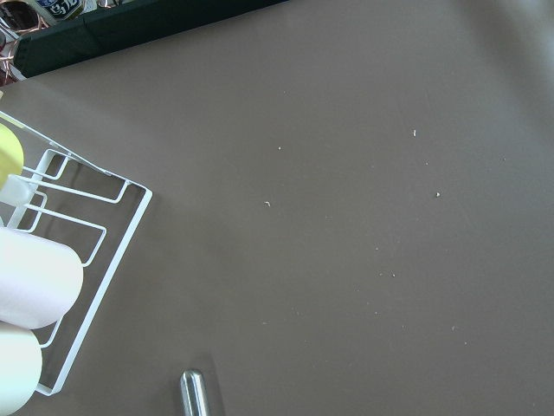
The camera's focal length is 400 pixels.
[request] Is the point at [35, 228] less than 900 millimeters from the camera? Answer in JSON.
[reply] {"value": true}
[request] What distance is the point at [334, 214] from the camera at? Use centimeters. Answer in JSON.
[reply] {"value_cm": 42}
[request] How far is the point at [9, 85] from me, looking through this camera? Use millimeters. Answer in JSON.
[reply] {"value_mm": 478}
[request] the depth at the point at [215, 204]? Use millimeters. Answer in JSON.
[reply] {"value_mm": 429}
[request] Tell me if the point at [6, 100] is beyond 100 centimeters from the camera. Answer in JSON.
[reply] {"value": false}
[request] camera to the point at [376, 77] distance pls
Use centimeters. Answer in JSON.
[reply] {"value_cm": 45}
